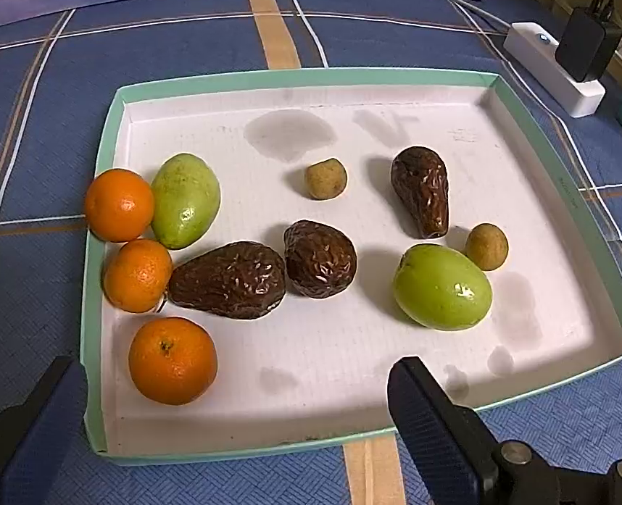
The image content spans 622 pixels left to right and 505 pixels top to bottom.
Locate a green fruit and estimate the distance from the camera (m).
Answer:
(186,201), 0.209 m

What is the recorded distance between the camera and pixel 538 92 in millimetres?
365

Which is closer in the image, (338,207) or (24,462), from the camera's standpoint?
(24,462)

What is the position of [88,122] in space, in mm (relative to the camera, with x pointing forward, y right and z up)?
(276, -155, 93)

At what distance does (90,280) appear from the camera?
0.609ft

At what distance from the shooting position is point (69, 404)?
87 millimetres

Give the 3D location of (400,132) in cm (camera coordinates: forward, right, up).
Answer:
(29.8, 6.4, 8.2)

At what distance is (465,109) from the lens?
324mm

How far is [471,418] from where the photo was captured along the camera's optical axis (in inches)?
3.43

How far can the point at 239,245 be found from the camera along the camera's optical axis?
0.20 metres

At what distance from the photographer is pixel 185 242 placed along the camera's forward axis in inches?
8.35

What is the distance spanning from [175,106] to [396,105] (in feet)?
0.53

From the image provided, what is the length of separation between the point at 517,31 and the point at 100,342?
45.1 centimetres

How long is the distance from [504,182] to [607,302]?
0.11 meters

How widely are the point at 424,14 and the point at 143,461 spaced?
460 millimetres

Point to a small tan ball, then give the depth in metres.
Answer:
(487,246), 0.230 metres

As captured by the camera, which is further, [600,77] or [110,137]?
[600,77]

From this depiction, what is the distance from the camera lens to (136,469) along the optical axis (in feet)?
0.55

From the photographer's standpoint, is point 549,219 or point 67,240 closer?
point 67,240
